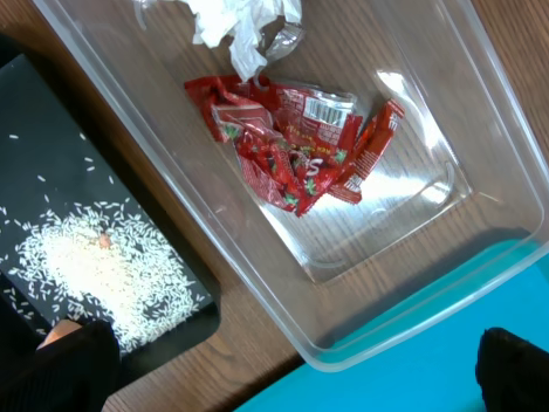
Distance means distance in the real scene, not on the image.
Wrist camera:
* **the point at (153, 38) → the point at (444, 261) length:** 11.8in
* **the point at (211, 347) → the point at (94, 224) length:** 6.0in
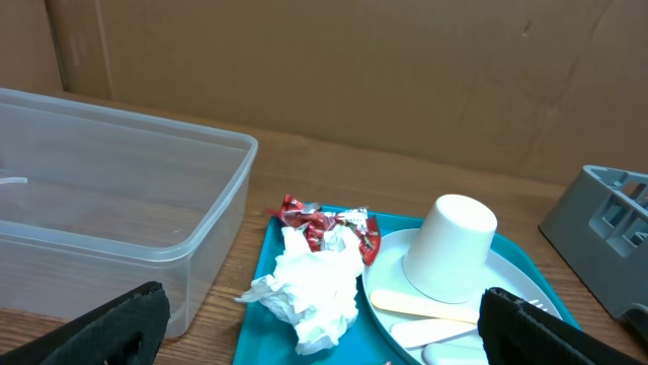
* **the point at (406, 291) → the point at (37, 50) length:** 28.2in
* **the point at (443, 19) → the point at (184, 157) length:** 17.0in
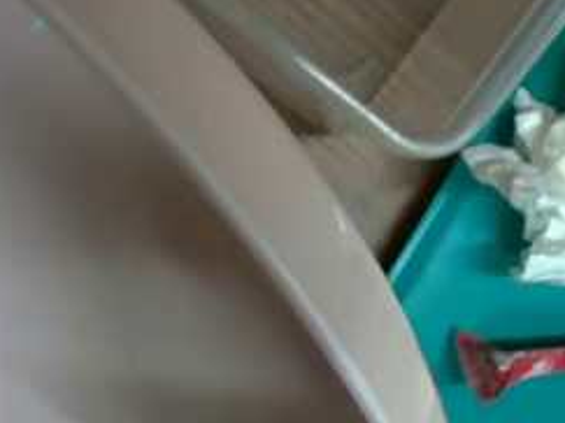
* **the point at (505, 294) → the point at (368, 29) length:** 5.0in
* **the point at (477, 300) → the point at (559, 347) length:** 1.9in
